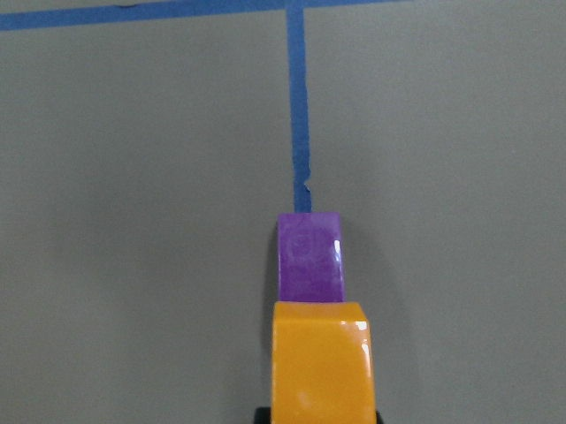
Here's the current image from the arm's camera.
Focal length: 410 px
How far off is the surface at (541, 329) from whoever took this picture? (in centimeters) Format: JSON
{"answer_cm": 21.9}
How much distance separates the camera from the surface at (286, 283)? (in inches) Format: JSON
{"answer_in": 7.2}
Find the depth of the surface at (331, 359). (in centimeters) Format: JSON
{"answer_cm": 12.9}
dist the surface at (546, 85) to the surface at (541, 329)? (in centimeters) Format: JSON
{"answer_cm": 13.3}
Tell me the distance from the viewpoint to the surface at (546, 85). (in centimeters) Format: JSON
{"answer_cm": 22.2}
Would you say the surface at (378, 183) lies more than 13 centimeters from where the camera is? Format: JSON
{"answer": true}
